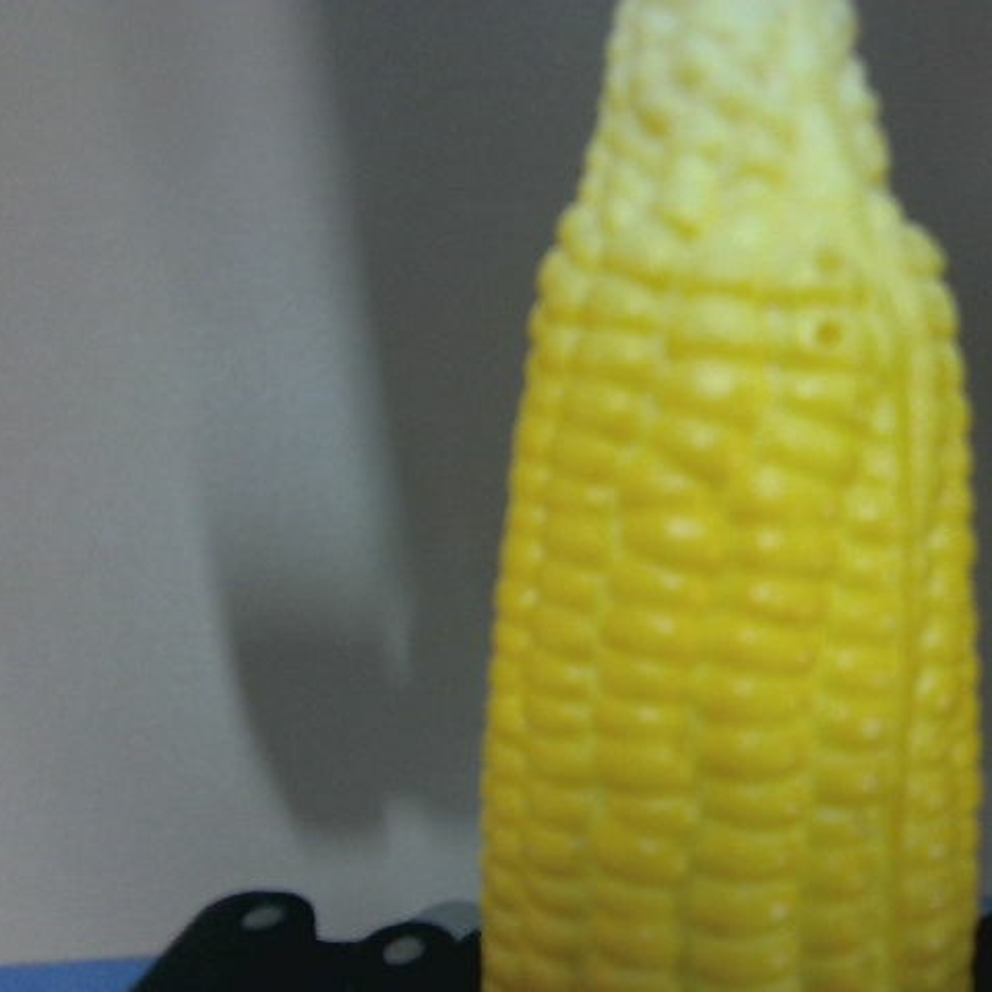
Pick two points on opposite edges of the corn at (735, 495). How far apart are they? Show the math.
True size: about 4.7 cm
Edges: (511, 495), (970, 495)
Size in the image = 970 - 511 = 459 px
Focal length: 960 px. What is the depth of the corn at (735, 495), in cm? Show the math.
Depth = focal length * true size / size in the image = 960 * 4.7 / 459 = 9.8 cm
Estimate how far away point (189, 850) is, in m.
0.161
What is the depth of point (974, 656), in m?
0.100
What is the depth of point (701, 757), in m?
0.090
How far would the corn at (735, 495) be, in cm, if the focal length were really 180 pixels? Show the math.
Depth = focal length * true size / size in the image = 180 * 4.7 / 459 = 1.8 cm
